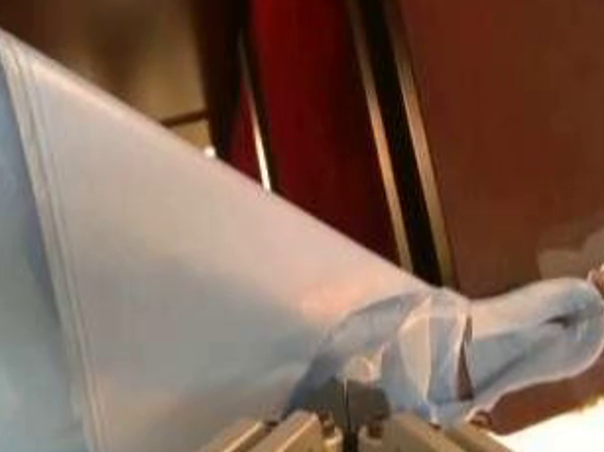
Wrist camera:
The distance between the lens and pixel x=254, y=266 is 20 centimetres.
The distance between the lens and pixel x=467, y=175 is 27 centimetres.
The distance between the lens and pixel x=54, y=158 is 18 centimetres.
